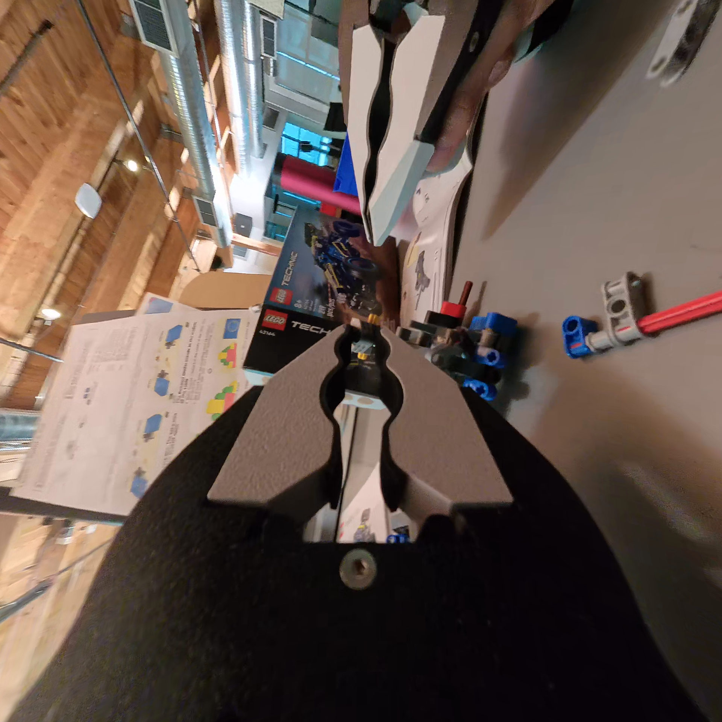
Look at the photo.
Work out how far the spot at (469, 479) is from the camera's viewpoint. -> 69 millimeters
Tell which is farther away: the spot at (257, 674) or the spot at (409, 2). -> the spot at (409, 2)
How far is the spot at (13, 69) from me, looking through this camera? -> 2331 millimeters
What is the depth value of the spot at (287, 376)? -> 100 millimeters
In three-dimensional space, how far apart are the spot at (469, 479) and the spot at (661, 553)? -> 61 millimeters
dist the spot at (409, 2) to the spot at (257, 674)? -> 237 millimeters
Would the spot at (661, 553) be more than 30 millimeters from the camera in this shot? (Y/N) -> Y
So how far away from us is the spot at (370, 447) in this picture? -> 336 millimeters
